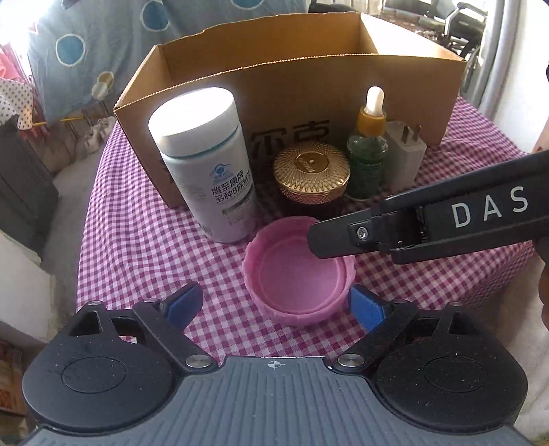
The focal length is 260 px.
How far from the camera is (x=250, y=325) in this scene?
156mm

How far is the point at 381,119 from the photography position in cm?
14.7

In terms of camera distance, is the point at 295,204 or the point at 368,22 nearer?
the point at 295,204

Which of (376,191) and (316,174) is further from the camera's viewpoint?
(376,191)

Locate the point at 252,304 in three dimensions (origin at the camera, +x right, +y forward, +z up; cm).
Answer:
(-1.5, 16.4, -5.1)

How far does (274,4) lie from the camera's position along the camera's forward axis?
3.478ft

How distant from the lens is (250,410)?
0.146 ft

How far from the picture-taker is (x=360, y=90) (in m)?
0.166

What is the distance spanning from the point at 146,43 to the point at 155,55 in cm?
125.0

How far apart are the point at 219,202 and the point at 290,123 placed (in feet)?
0.263

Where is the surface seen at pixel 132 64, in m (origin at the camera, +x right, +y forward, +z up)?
(-0.801, 1.070, 0.909)

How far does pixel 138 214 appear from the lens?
8.64 inches

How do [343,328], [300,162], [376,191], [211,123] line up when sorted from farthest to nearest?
[376,191] → [300,162] → [343,328] → [211,123]

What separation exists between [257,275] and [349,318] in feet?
0.215

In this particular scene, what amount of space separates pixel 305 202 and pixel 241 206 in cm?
4.3

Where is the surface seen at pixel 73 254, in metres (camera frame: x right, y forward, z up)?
(-0.761, 0.747, -0.105)

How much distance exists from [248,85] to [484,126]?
34.7cm

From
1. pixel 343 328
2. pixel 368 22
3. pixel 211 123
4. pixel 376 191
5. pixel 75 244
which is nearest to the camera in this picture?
pixel 211 123

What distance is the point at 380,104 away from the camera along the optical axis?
141 millimetres

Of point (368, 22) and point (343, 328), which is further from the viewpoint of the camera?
point (368, 22)

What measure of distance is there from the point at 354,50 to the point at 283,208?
298mm

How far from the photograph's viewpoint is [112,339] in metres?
0.062

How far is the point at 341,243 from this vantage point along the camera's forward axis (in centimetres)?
11.2
